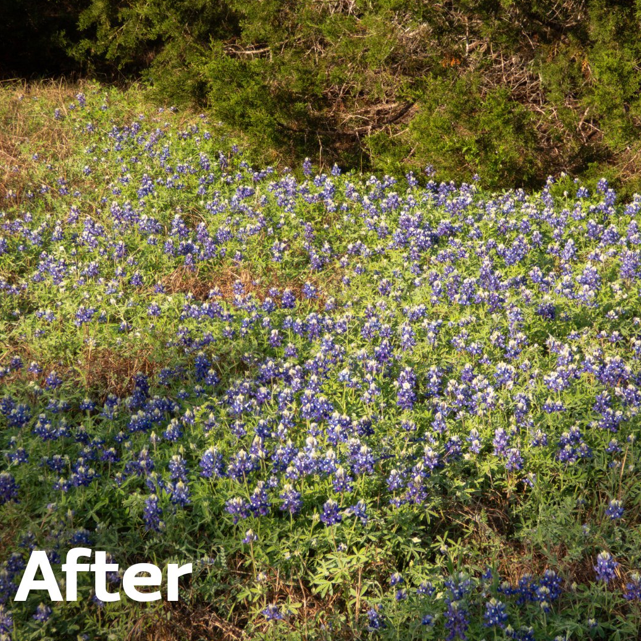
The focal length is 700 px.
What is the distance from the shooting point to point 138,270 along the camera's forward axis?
5629 mm

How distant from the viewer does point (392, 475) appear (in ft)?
10.8

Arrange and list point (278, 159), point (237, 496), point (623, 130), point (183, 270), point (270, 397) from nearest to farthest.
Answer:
point (237, 496) → point (270, 397) → point (183, 270) → point (623, 130) → point (278, 159)

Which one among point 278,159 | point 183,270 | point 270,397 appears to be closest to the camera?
point 270,397

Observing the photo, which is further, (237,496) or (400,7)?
(400,7)

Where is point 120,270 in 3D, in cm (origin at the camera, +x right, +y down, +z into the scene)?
(-153, -39, 536)

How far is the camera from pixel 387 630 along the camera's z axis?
274 cm

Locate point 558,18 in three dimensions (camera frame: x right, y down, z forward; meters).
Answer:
(2.48, -3.15, 7.26)

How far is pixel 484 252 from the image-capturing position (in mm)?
5635

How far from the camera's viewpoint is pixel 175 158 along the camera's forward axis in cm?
785

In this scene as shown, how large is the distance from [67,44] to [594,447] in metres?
10.7

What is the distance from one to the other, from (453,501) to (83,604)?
5.70 feet

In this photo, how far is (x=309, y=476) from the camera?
11.4ft

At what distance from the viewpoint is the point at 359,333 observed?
4801 mm

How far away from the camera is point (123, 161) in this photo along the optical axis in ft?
25.5

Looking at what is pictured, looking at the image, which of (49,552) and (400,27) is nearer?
(49,552)

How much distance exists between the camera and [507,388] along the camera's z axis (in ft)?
13.3

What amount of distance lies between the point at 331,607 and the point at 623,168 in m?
6.05

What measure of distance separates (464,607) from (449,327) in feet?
7.62

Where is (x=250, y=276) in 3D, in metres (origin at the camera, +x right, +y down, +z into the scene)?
(-0.57, -0.36, 5.67)

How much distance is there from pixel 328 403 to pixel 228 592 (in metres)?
1.11

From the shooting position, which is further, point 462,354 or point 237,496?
point 462,354

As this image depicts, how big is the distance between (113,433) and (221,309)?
4.49 feet
